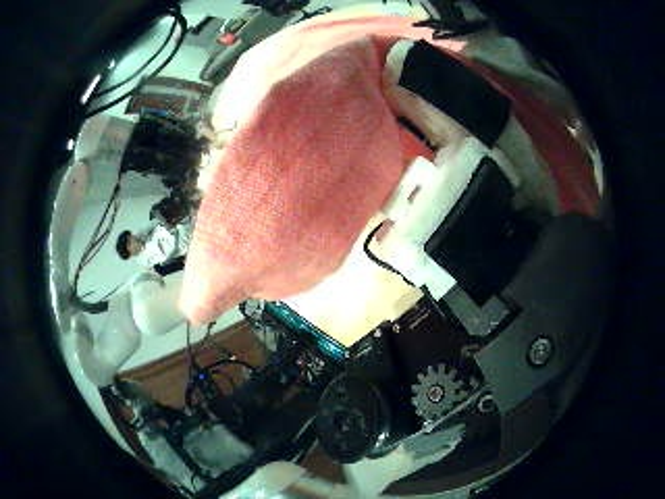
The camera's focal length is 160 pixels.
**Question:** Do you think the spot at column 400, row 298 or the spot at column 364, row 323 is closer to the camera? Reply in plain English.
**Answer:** The spot at column 400, row 298 is in front.

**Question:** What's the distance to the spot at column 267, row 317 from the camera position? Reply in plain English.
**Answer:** The depth is 42.5cm.

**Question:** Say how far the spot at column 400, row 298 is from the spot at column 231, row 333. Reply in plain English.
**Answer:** Approximately 183.1cm.

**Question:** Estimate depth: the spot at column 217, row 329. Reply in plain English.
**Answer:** 130.2cm, roughly.

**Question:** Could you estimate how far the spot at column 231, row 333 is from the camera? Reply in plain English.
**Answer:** About 135.6cm from the camera.

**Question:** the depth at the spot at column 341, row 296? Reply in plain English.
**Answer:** About 22.9cm.

